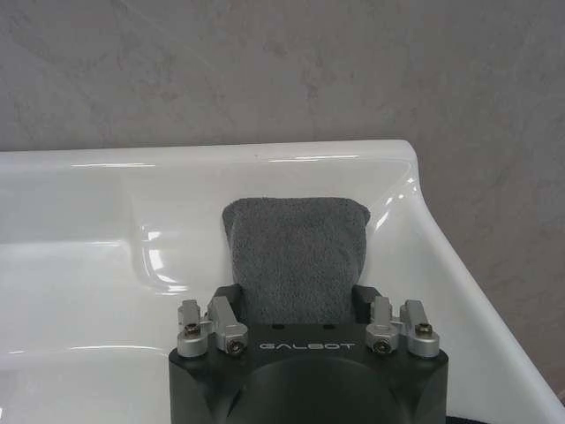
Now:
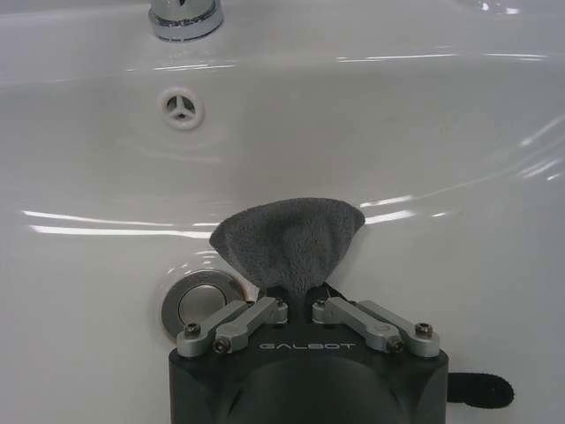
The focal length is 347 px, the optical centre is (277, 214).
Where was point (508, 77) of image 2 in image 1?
[138, 369]
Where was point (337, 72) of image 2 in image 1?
out of view
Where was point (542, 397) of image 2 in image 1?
out of view
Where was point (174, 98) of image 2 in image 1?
out of view
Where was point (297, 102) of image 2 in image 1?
out of view
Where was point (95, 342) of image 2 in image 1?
out of view
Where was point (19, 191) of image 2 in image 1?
out of view
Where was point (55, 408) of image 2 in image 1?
out of view
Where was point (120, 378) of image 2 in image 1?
out of view
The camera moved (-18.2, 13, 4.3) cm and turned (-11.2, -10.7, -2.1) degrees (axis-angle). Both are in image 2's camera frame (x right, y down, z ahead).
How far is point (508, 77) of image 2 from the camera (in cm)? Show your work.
In image 1: (138, 369)
Lens distortion: small
With the camera's turn undone = (138, 369) rotated by (11.2, 10.7, 2.1) degrees = (211, 284)
Disparity in x = 211 − 508 = -297 px
Pixels from centre = 211 − 277 = -66 px
Depth = (focal length × move right − pixels from centre × move ahead) / disparity = (347 × (-18.2) − (-66) × 4.3) / (-297) = (-6315.4 − (-283.8)) / (-297) = -6031.6 / (-297) = 20.3 cm
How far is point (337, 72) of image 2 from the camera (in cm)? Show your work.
In image 1: out of view, so can't triangulate
Depth ≈ 21.3 cm
